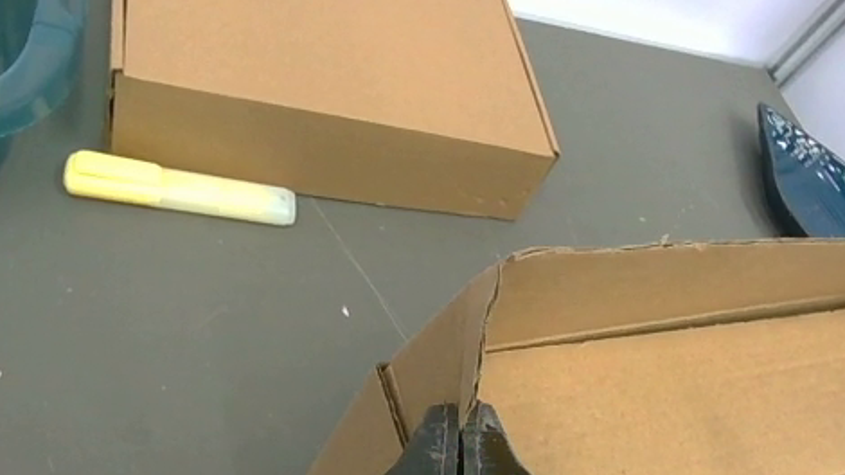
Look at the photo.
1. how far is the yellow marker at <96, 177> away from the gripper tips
~11.6 inches.
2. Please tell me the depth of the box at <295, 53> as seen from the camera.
~15.5 inches.
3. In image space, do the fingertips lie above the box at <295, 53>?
No.
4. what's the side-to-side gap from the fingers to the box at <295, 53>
3.8 inches to the left.
